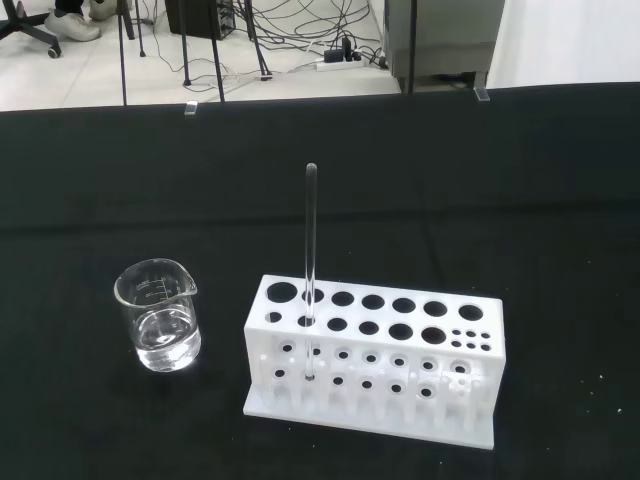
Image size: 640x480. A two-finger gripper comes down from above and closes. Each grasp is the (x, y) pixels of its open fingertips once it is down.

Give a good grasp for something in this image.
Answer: [[110, 316], [204, 289]]

